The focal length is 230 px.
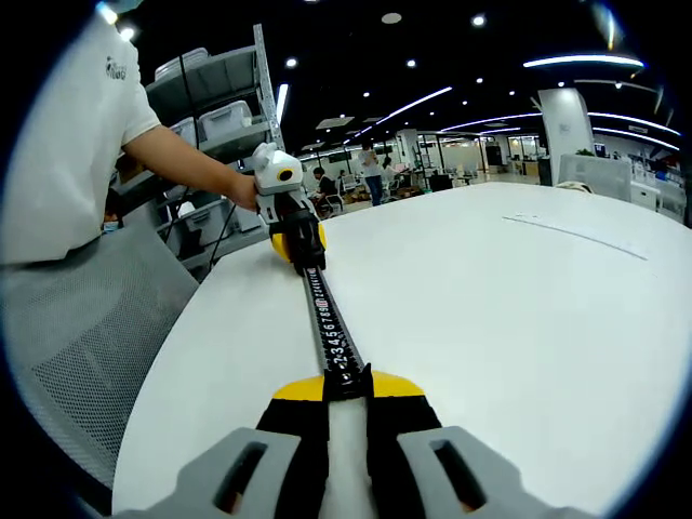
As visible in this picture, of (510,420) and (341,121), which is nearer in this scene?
(510,420)

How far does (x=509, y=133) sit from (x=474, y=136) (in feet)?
3.669

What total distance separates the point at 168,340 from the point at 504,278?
0.396 m

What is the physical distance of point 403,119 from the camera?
16.840 feet

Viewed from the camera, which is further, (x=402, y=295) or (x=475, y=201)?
(x=475, y=201)

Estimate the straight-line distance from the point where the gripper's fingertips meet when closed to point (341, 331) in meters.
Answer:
0.040

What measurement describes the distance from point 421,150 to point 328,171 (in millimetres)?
2489

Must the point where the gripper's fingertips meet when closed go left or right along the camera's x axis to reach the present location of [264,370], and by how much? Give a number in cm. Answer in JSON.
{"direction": "left", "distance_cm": 7.0}

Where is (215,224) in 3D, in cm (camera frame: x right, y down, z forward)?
(-79.1, -25.0, 117.0)

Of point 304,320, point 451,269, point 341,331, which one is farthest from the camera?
point 451,269

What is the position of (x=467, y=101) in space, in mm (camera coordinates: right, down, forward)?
(2854, -4021, 3924)

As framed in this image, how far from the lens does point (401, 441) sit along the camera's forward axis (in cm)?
5.1

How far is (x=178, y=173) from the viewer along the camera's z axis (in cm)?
30.9

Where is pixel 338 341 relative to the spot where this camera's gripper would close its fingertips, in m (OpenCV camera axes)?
(-0.012, -0.011, 0.025)

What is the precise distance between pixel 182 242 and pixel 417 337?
4.853 feet

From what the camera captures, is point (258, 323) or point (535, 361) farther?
point (258, 323)

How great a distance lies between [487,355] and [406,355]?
0.180ft

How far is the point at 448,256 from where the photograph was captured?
264mm

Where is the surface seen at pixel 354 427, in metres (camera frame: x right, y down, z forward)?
(0.002, 0.085, 0.100)

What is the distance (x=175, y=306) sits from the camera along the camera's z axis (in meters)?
0.308

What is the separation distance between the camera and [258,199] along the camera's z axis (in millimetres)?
356

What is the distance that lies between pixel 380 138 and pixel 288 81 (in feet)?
11.270

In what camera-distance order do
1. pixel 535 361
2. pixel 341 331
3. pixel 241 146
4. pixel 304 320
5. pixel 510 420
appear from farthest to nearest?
pixel 241 146, pixel 304 320, pixel 341 331, pixel 535 361, pixel 510 420

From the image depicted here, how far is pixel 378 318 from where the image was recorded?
187mm

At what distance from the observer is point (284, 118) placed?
4.137 metres

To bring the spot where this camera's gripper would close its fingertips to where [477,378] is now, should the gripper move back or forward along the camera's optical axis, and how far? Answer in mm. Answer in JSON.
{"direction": "back", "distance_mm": 19}

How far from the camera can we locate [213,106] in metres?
1.199
